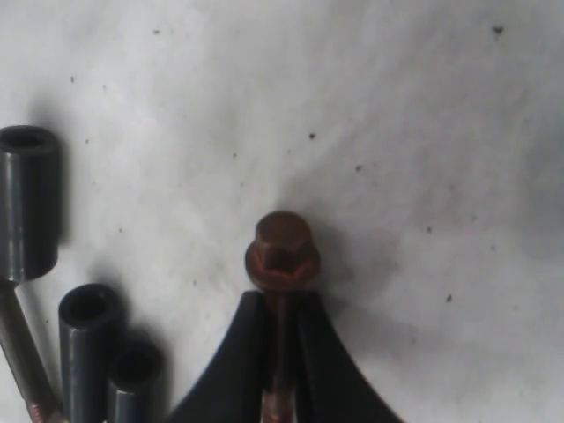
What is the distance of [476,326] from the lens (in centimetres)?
10.4

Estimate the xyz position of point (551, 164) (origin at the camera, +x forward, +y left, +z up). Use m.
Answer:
(0.087, -0.053, 0.006)

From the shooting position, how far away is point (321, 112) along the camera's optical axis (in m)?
0.096

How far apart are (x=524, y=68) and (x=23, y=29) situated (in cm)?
11.4

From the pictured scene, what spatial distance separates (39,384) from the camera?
14.6cm

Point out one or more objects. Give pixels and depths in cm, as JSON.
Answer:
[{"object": "bolt", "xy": [279, 250], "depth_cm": 9.1}]

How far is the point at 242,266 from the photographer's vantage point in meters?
0.116

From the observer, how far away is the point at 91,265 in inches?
5.13

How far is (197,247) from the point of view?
0.386 feet

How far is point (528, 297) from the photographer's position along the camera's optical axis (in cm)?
9.8

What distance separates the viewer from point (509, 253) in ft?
0.314

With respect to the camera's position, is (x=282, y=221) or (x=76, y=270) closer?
(x=282, y=221)

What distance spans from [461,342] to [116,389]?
97 mm

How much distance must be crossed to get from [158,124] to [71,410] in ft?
0.321

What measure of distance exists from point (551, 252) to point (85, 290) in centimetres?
12.2

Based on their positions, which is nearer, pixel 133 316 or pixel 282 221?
pixel 282 221

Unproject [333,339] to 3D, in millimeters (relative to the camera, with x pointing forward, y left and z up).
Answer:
(95, -10, -32)
